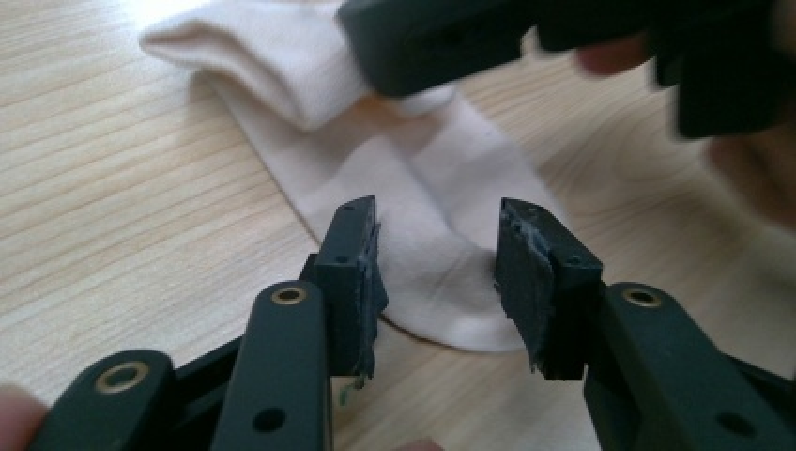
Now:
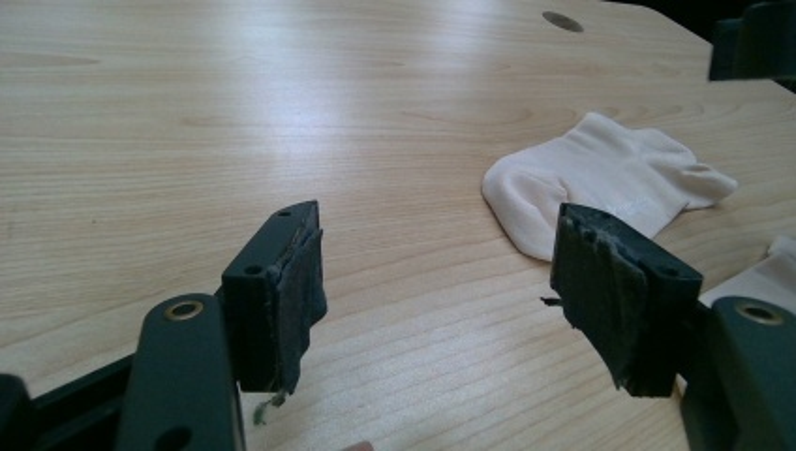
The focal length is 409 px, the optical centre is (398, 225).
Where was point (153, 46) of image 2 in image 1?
out of view
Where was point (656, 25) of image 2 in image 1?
out of view
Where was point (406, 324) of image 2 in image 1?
out of view
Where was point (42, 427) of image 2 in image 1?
on the gripper
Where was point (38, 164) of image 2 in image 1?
out of view
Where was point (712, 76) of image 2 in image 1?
moved
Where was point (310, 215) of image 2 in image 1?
on the gripper
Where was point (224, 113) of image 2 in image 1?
out of view
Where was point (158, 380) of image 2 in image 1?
on the gripper
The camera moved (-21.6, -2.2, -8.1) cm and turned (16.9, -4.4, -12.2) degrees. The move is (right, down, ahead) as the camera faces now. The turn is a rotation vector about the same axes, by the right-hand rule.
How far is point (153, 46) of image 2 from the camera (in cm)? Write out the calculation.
Match in image 1: out of view, so can't triangulate
Estimated depth ≈ 22.3 cm
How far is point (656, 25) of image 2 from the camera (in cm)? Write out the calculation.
Match in image 1: out of view, so can't triangulate
Estimated depth ≈ 54.3 cm
